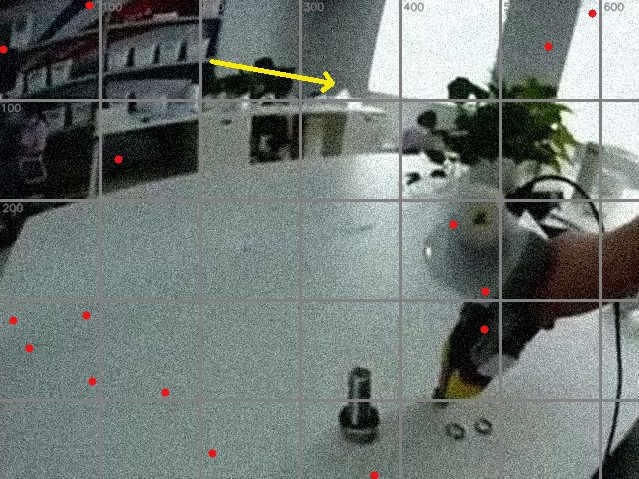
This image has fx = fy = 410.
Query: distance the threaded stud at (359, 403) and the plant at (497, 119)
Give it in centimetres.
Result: Around 89.0cm.
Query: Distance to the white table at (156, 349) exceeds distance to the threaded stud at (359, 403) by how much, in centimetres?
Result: Around 13.8cm.
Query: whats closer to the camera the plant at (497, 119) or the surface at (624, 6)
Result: The plant at (497, 119).
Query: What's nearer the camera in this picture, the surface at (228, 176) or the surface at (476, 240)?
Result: The surface at (476, 240).
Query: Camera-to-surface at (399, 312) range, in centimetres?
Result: Around 52.0cm.
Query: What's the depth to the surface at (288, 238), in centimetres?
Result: Around 74.5cm.
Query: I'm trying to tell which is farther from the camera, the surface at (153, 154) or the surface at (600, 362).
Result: The surface at (153, 154).
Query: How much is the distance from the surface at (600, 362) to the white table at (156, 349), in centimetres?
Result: Around 55.2cm.
